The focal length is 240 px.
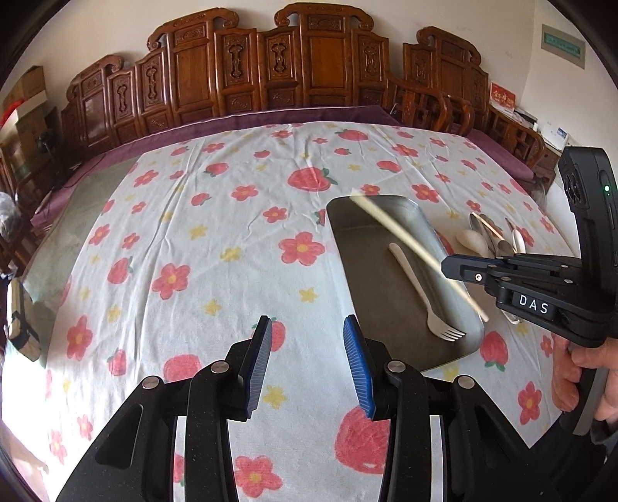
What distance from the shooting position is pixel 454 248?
0.991 feet

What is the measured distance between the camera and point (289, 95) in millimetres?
1002

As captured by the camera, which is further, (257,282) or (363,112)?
(363,112)

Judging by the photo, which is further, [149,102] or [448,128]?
[149,102]

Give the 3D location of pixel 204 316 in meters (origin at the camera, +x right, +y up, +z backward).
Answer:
(-0.114, -0.058, -0.237)

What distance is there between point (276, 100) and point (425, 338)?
1245mm

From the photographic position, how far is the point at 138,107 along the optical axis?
0.850 metres

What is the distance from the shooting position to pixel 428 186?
398mm

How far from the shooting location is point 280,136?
514 mm

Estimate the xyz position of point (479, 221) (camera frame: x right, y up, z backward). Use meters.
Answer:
(0.308, 0.076, -0.344)

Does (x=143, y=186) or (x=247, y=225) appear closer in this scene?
(x=247, y=225)

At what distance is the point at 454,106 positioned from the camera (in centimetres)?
69.7

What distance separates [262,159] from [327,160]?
5.09 inches

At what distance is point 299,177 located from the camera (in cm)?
39.8

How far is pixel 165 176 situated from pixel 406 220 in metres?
0.475

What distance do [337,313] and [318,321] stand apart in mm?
21

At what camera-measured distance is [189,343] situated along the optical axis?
21.7 cm

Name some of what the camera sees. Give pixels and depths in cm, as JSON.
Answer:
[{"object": "chopstick", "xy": [393, 228], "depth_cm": 27.8}, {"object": "fork", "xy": [420, 293], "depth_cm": 25.2}, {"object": "tray", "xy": [347, 239], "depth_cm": 30.2}]
